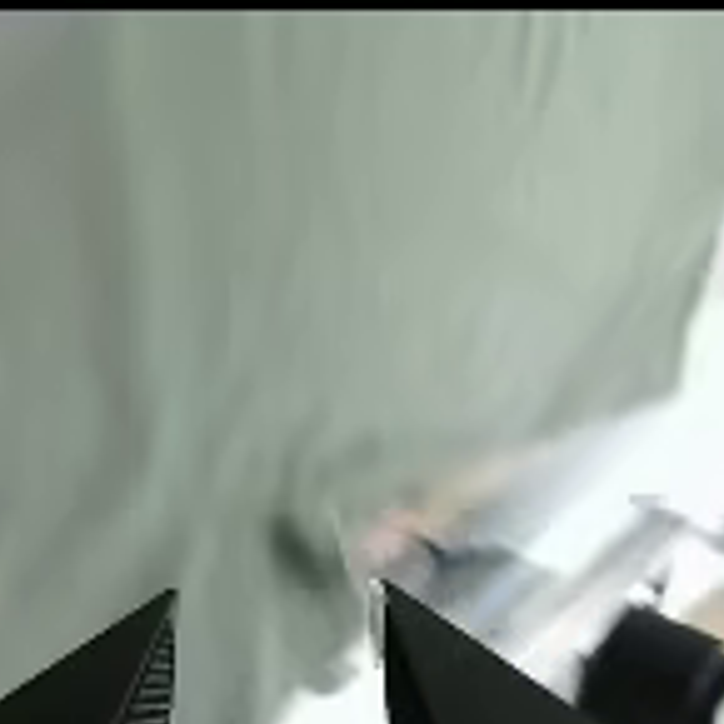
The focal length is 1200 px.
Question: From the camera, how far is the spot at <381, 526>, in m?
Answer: About 0.500m.

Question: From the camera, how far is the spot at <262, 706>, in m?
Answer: About 0.454m.

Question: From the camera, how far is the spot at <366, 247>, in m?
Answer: About 0.416m.

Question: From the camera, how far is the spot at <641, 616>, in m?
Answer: About 0.815m.

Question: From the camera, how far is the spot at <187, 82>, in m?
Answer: About 0.314m.

